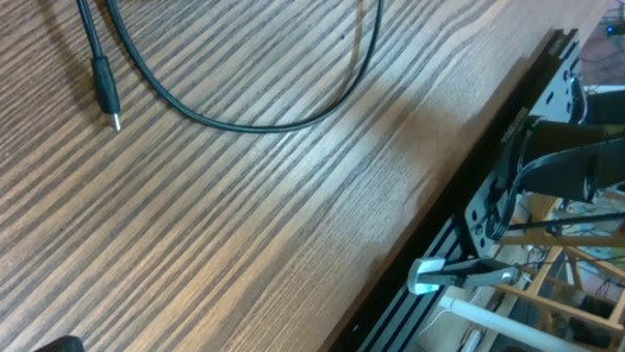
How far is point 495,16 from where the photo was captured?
0.378m

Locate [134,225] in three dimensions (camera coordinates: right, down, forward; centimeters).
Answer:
(-7.9, 2.2, 19.8)

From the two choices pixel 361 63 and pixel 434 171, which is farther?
pixel 434 171

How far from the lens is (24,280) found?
0.171 metres

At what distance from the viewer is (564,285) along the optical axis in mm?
2257

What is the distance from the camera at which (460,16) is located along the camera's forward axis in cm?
34.3

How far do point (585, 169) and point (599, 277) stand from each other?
90.58 inches

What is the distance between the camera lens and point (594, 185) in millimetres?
341

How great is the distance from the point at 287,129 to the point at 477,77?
0.203 meters

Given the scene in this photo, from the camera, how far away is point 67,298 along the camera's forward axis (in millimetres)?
183

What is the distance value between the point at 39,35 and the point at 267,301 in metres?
0.174

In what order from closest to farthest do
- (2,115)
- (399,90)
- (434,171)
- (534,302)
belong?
(2,115), (399,90), (434,171), (534,302)

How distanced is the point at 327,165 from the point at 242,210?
0.211 ft

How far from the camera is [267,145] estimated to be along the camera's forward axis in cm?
24.2

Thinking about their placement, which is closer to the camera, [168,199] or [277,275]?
[168,199]

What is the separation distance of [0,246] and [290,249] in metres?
0.147

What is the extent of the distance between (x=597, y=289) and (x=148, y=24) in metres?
2.509

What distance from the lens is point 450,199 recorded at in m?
0.365

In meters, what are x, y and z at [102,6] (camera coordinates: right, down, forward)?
(-0.081, -0.065, 0.176)

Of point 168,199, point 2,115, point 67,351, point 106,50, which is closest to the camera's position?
point 67,351

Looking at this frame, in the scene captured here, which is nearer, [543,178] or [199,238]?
[199,238]

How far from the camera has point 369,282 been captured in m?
0.328

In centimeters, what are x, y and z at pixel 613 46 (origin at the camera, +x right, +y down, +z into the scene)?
(135.7, -58.2, 211.6)
